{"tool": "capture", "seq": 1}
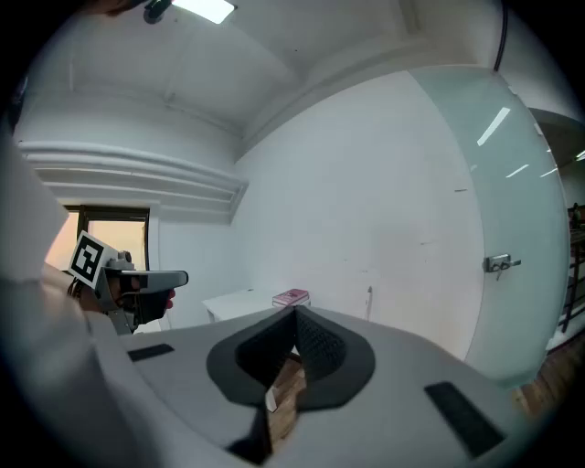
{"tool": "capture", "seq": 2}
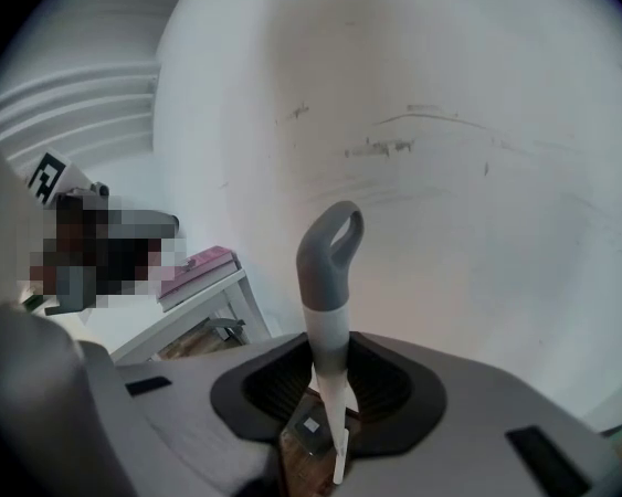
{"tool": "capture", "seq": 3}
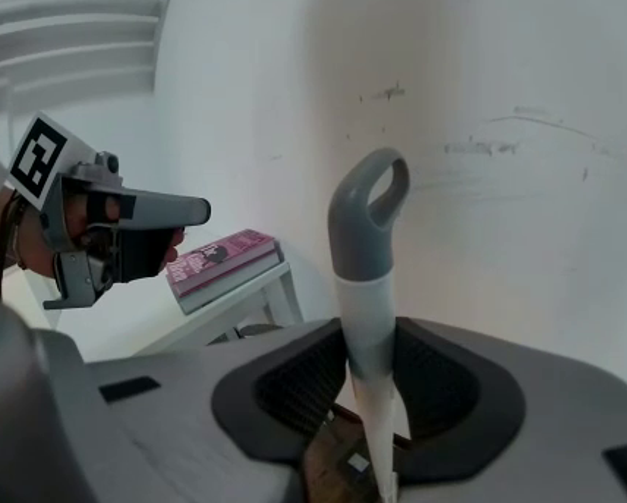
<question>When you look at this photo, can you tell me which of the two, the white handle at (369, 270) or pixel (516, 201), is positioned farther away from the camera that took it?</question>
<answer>The more distant is pixel (516, 201).</answer>
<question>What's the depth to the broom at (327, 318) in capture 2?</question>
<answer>Depth: 0.08m.</answer>
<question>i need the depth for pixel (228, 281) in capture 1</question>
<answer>1.80m, roughly.</answer>
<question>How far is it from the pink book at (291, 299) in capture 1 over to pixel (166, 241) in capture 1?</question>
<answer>My estimate is 1.57m.</answer>
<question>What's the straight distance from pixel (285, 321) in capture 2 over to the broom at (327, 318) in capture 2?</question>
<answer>It's about 0.46m.</answer>
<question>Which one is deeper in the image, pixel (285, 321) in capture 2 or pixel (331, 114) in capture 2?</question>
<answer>Pixel (285, 321) in capture 2 is the more distant one.</answer>
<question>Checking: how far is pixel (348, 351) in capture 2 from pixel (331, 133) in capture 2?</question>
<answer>My estimate is 0.24m.</answer>
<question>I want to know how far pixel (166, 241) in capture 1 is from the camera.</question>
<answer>That's 1.29m.</answer>
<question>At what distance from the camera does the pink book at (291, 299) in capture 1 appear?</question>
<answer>Around 0.95m.</answer>
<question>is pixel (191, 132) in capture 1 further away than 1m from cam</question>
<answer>Yes.</answer>
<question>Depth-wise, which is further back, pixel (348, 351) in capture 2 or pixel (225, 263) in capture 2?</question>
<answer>That would be pixel (225, 263) in capture 2.</answer>
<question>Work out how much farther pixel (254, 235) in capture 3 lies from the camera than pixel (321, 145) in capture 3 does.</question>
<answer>About 0.26m further away.</answer>
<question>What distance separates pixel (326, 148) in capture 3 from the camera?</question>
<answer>The camera is 0.34m from pixel (326, 148) in capture 3.</answer>
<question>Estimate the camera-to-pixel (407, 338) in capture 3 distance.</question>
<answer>Around 0.09m.</answer>
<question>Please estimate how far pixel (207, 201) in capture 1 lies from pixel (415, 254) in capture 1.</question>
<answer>Around 2.30m, point to point.</answer>
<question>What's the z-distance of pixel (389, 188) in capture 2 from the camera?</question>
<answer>Approximately 0.18m.</answer>
